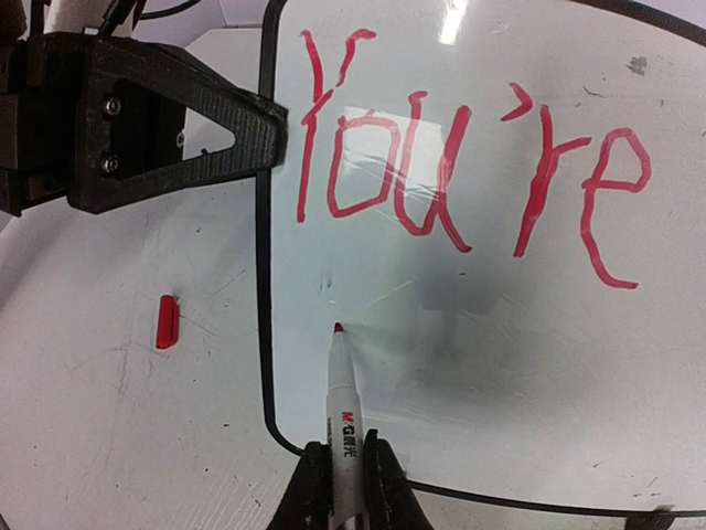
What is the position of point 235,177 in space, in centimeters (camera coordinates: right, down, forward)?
(-3.7, -3.1, 12.4)

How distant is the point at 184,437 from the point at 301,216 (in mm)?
184

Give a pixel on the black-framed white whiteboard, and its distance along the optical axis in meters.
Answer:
(519, 377), 0.130 meters

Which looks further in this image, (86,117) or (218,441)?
(218,441)

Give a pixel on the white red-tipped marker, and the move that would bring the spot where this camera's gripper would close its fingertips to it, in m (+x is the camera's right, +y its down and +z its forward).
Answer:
(340, 403), offset (-0.003, -0.013, 0.009)

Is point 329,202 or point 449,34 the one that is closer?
point 449,34

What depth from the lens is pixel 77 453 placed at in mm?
221

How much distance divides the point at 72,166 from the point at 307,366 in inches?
4.90

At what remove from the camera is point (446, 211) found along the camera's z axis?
0.382ft

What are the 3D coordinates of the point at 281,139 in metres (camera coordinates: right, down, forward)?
(-0.021, -0.043, 0.123)

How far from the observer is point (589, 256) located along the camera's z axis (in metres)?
0.10

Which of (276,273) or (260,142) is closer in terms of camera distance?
(260,142)

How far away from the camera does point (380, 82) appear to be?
0.352 feet

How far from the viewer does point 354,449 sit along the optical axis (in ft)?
0.29

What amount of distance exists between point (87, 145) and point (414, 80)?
111mm

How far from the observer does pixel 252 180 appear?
1.112ft

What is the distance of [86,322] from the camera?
0.28 metres

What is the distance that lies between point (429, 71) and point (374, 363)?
0.357ft

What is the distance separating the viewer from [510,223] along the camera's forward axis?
111mm
